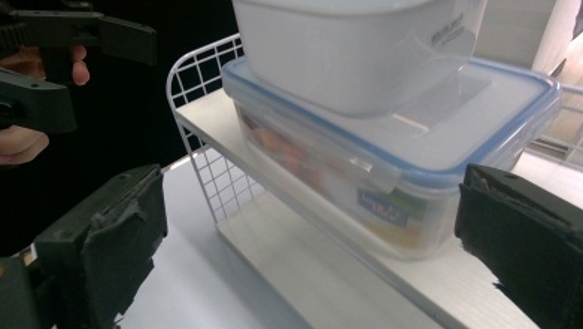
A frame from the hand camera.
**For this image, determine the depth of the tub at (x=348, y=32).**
132mm

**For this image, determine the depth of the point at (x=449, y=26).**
149mm

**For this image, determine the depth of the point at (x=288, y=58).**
169mm

